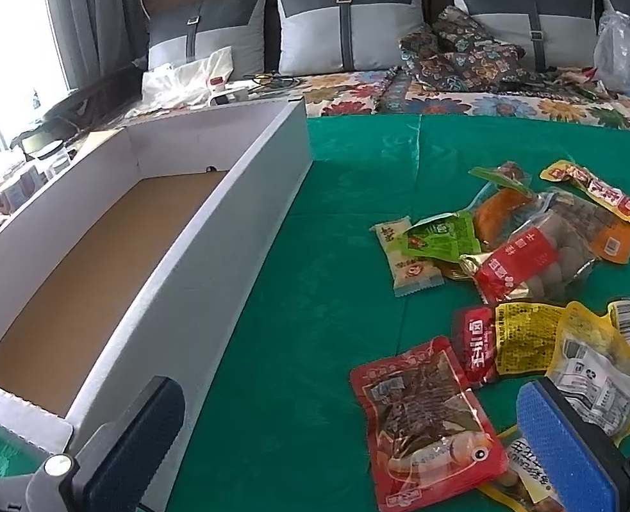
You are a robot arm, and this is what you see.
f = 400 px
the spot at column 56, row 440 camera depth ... 5 in
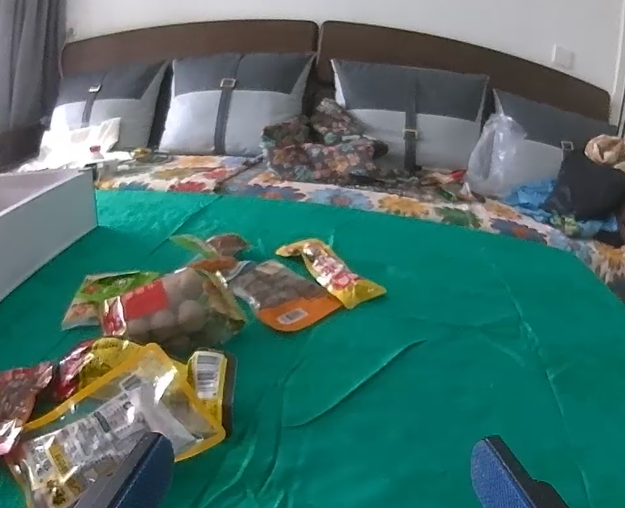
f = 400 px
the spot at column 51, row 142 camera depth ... 56 in
